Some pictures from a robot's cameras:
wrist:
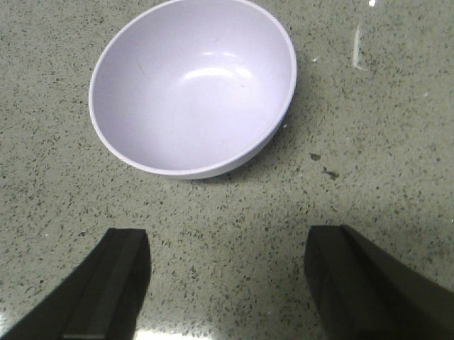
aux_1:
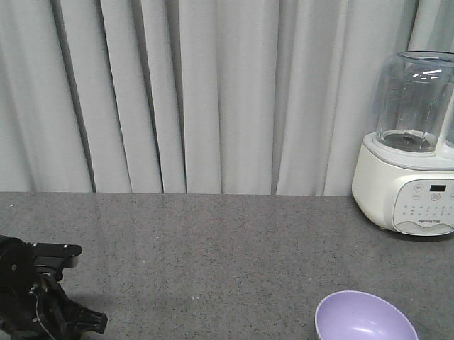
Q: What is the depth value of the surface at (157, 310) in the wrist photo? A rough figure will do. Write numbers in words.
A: Two hundred twenty-eight millimetres.
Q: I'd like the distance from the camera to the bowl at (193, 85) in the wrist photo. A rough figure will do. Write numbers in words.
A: Two hundred seventy-three millimetres.
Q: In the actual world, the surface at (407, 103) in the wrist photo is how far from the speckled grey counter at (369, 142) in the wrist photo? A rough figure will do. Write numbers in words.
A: Forty-one millimetres.
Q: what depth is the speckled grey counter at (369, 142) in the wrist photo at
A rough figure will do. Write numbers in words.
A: Two hundred forty-six millimetres.
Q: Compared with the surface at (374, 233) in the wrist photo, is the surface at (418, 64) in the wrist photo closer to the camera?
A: No.
